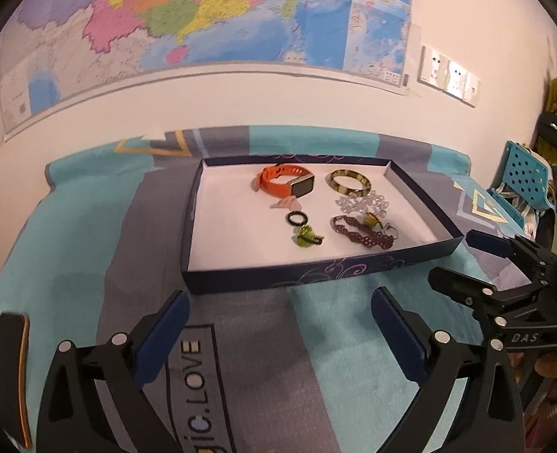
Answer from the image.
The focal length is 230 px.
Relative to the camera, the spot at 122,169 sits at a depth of 12.5in.
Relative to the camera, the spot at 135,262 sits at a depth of 7.2in.
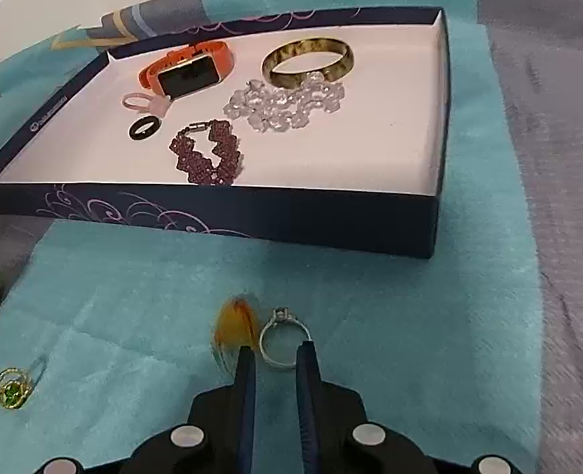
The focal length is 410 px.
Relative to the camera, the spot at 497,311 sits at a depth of 4.9in.
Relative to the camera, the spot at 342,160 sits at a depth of 7.5in.
